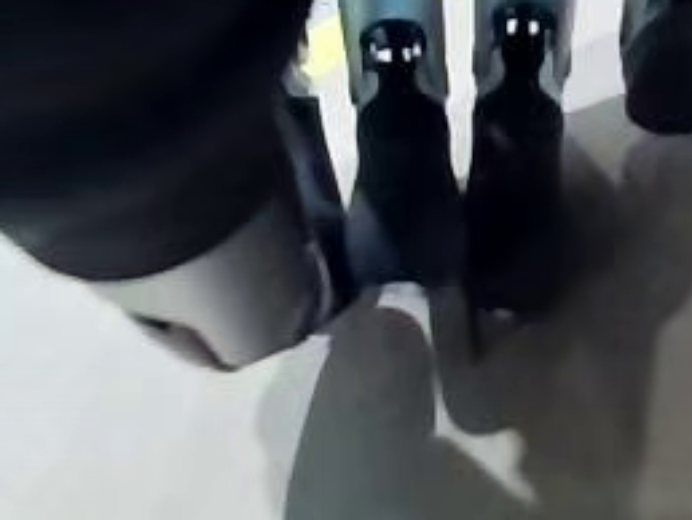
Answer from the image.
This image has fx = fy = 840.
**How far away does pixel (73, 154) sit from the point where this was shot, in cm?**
8.0

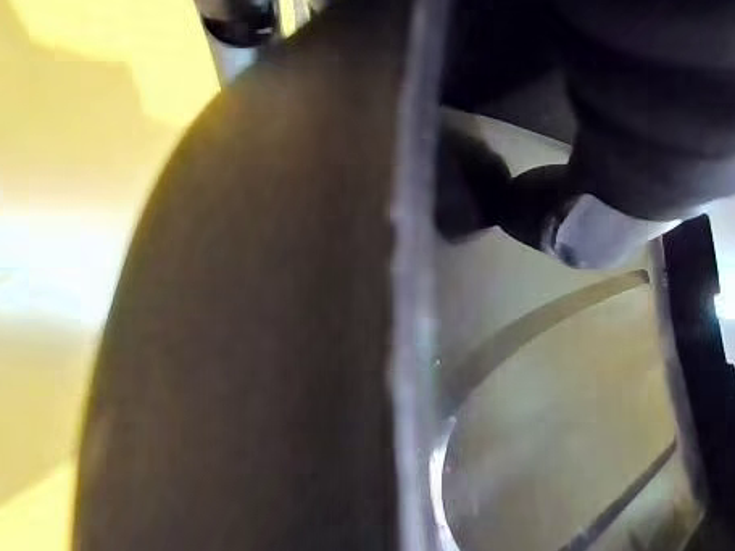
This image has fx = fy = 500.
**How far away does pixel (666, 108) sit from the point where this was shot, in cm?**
7.6

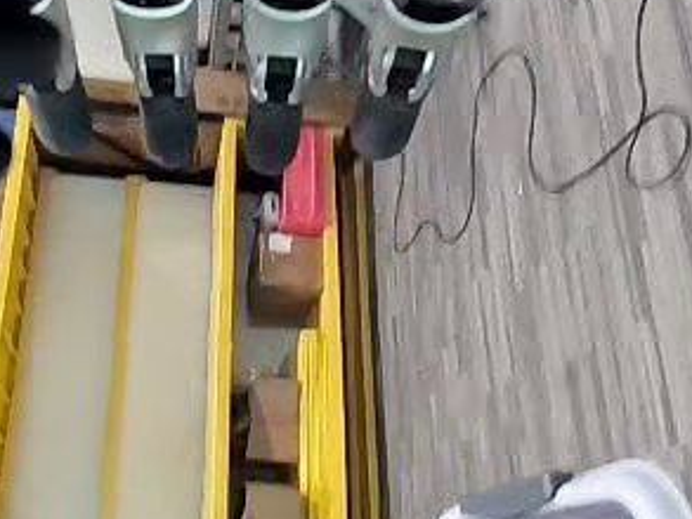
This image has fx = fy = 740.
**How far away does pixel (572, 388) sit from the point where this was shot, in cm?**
149.3

